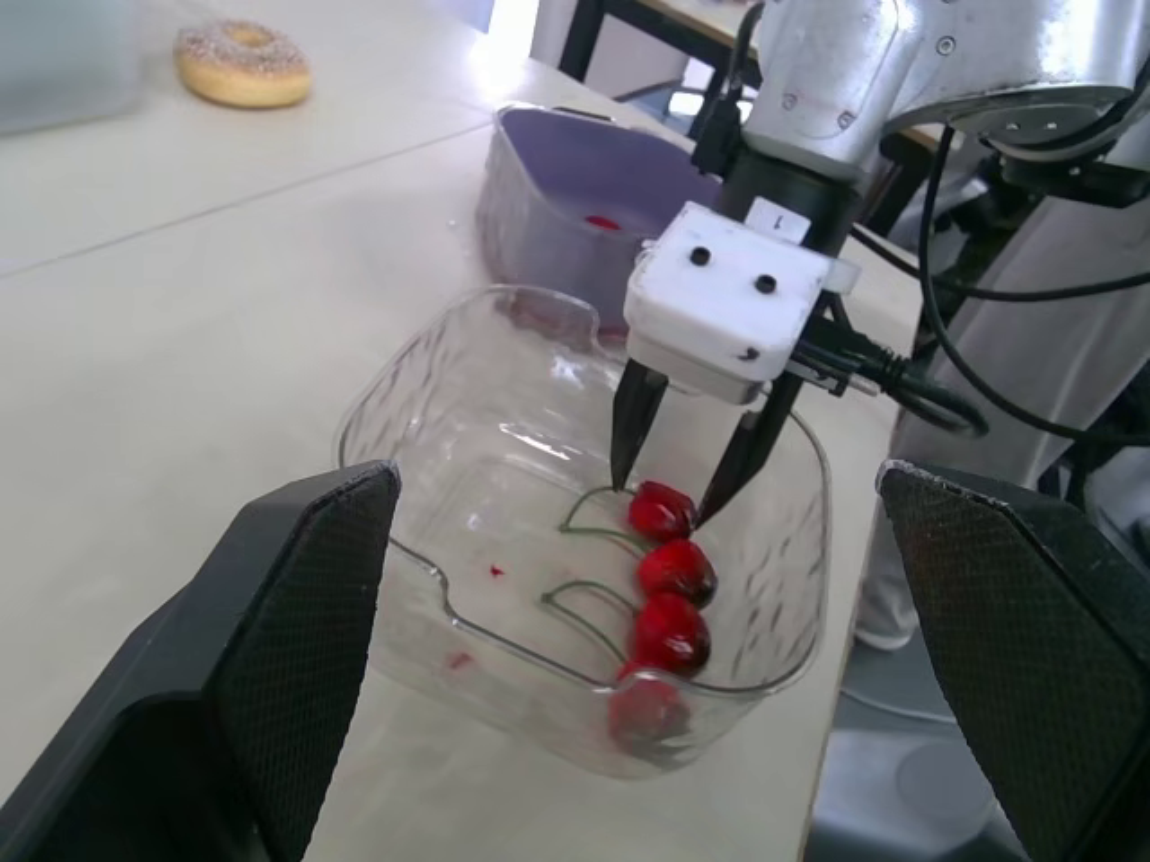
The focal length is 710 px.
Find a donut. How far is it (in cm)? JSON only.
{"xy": [241, 63], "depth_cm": 46.4}
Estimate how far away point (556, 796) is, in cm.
21.5
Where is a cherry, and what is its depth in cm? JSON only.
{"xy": [676, 566], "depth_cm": 27.0}
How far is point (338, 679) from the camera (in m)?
0.077
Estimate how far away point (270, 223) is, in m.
0.389
